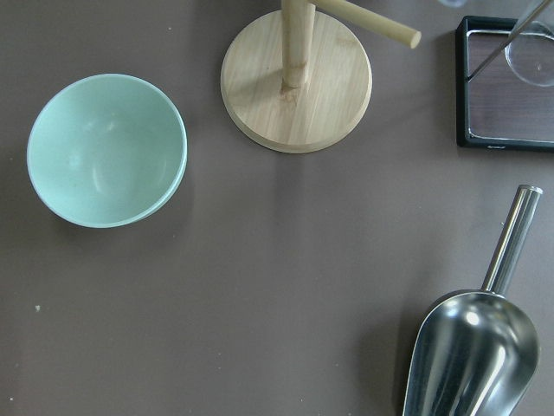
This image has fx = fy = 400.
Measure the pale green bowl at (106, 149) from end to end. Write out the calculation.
Physical size ≈ 13.5 cm
Edges: (27, 150), (186, 150)
Size in the image = 186 - 27 = 159 px
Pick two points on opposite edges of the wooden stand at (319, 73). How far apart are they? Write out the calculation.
Physical size ≈ 14.4 cm
Edges: (251, 23), (365, 108)
Size in the image = √((365 - 251)² + (108 - 23)²) = 142 px
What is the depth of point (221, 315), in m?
0.367
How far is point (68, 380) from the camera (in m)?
0.359
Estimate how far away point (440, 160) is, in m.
0.391
